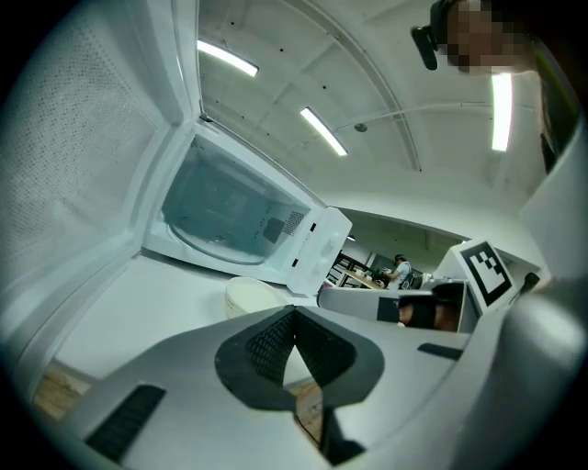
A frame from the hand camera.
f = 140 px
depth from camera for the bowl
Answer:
0.21 meters
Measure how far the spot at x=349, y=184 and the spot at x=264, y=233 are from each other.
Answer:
3.75 meters
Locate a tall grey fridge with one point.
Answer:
no tall grey fridge in this image
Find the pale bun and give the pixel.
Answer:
pale bun not visible
